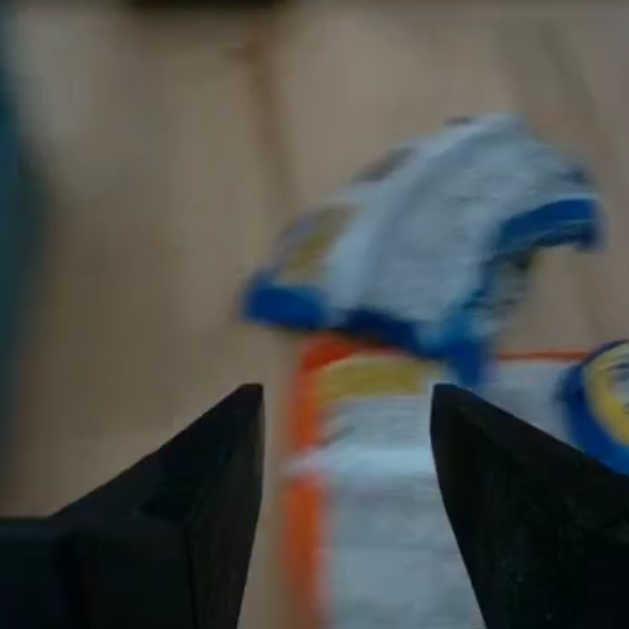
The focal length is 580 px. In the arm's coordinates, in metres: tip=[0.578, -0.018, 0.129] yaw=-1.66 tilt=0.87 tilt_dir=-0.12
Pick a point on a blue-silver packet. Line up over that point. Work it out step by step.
Blue-silver packet: pixel (445, 240)
Spot straight below the gripper: (328, 513)
Error right in the picture ≈ 0.040 m
Error up in the picture ≈ 0.085 m
Picture right, in the arm's axes = (cos(yaw), sin(yaw)) = (cos(-1.66), sin(-1.66)) = (-0.089, -0.996)
Picture up, in the arm's axes = (-sin(yaw), cos(yaw)) = (0.996, -0.089)
Move = error right × picture right + error up × picture up = 0.040 × (-0.089, -0.996) + 0.085 × (0.996, -0.089) = (0.081, -0.047) m
New position = tip + move = (0.578, -0.018) + (0.081, -0.047) = (0.659, -0.065) m
Length of the move = √(0.081² + (-0.047)²) = 0.094 m
Lined up to begin with (within 0.02 m)? 0.094 ≥ 0.02, so no
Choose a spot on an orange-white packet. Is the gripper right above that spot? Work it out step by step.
Orange-white packet: pixel (358, 521)
Spot straight below the gripper: (328, 513)
Error right in the picture ≈ 0.010 m
Error up in the picture ≈ -0.002 m
Picture right, in the arm's axes = (cos(yaw), sin(yaw)) = (cos(-1.66), sin(-1.66)) = (-0.089, -0.996)
Picture up, in the arm's axes = (-sin(yaw), cos(yaw)) = (0.996, -0.089)
Move = error right × picture right + error up × picture up = 0.010 × (-0.089, -0.996) + (-0.002) × (0.996, -0.089) = (-0.003, -0.010) m
New position = tip + move = (0.578, -0.018) + (-0.003, -0.010) = (0.575, -0.028) m
Length of the move = √((-0.003)² + (-0.010)²) = 0.010 m
Lined up (within 0.02 m)? 0.010 < 0.02, so yes
